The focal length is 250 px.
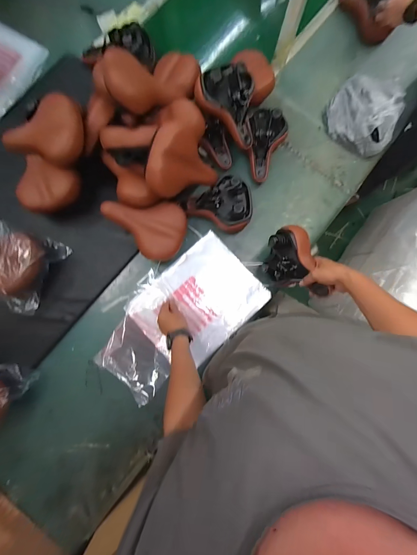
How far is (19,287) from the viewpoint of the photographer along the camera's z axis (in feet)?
2.433

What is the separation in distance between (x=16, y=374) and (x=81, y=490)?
0.409 meters

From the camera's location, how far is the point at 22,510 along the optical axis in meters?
0.733

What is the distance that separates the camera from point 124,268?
33.14 inches

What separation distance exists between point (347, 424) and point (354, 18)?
138.6 centimetres

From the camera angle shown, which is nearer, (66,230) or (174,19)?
(66,230)

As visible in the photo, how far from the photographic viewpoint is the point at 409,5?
2.547 feet

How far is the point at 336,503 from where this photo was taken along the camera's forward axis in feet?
0.541

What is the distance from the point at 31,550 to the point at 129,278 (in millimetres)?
784

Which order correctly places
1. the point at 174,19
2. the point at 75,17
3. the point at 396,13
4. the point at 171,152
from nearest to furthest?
the point at 171,152 < the point at 396,13 < the point at 75,17 < the point at 174,19

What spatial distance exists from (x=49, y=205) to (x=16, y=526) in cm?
91.9

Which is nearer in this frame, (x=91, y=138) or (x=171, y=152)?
(x=171, y=152)

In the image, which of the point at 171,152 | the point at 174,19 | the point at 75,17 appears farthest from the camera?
the point at 174,19

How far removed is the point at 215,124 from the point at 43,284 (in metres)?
0.756

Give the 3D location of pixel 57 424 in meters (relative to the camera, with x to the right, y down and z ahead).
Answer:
(-0.492, 0.478, 0.817)

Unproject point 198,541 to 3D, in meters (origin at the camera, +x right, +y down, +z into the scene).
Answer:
(-0.008, 0.206, 0.196)

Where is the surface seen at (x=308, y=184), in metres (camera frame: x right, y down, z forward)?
(0.357, -0.334, 0.898)

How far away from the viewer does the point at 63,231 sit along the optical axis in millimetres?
813

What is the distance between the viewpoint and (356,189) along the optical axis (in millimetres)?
895

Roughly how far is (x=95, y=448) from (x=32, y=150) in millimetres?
921

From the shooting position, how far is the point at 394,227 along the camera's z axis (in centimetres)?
99.5

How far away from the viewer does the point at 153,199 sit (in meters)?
0.754

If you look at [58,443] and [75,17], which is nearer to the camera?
[58,443]
